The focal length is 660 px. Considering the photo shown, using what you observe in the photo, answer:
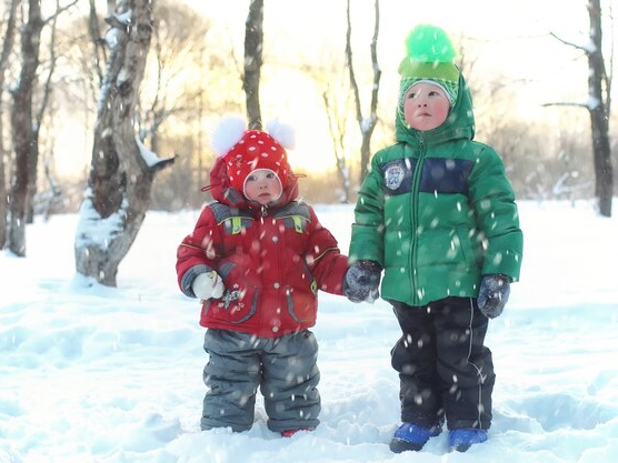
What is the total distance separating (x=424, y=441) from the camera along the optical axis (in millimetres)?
2855

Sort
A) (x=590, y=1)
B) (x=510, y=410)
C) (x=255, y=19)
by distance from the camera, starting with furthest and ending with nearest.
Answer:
(x=590, y=1), (x=255, y=19), (x=510, y=410)

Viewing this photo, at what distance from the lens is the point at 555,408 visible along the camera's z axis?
127 inches

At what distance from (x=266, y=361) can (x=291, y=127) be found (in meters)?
1.13

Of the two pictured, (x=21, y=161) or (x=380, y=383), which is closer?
(x=380, y=383)

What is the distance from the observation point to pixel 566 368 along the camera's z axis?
13.0ft

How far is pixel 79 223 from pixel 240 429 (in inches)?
163

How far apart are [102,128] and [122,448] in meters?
4.35

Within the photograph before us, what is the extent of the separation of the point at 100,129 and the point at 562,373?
4.85 m

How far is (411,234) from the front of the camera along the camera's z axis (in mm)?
2768

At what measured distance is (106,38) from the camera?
6637 mm

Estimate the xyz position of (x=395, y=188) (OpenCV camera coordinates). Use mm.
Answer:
(369, -186, 2844)

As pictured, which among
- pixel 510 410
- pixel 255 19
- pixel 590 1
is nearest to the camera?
pixel 510 410

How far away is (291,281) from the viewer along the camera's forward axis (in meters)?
3.00

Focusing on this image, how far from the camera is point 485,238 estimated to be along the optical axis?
8.96ft

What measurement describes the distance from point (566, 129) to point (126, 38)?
51861 mm

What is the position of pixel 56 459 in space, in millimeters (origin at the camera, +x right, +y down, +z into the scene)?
(-1068, 962, 2805)

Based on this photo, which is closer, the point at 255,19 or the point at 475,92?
the point at 255,19

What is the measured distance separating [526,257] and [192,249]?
756 centimetres

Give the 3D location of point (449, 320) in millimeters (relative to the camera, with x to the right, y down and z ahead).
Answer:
(586, 371, 2770)

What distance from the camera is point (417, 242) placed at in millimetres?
2746

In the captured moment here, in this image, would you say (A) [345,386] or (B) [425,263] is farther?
(A) [345,386]

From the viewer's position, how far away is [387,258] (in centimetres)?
287
